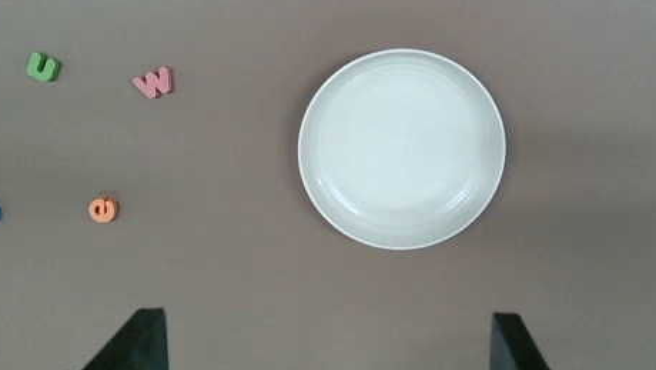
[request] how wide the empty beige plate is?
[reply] around 20.0 cm
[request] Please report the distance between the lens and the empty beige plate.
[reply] around 54.7 cm
